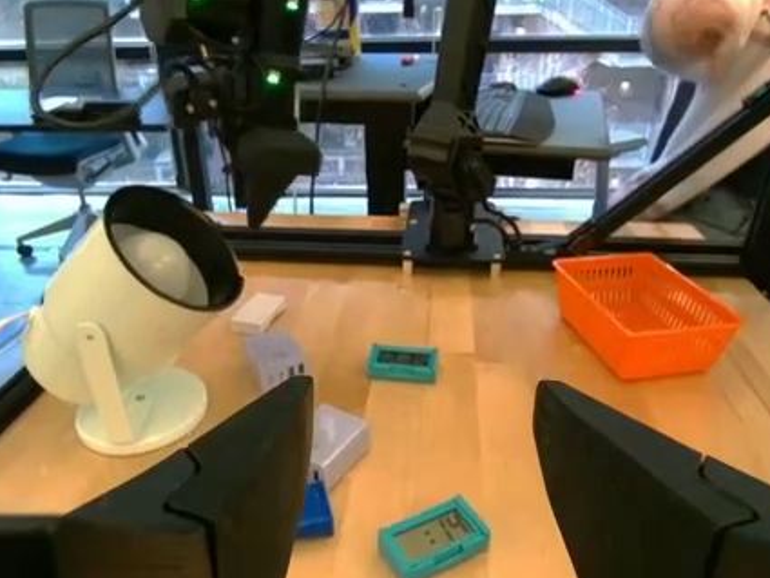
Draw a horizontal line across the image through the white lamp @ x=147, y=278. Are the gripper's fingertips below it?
yes

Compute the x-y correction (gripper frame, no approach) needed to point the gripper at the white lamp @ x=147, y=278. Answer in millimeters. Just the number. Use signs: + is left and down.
(163, 68)

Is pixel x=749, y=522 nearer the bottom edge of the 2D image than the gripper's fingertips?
yes

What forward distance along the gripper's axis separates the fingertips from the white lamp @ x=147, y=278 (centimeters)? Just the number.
28.8

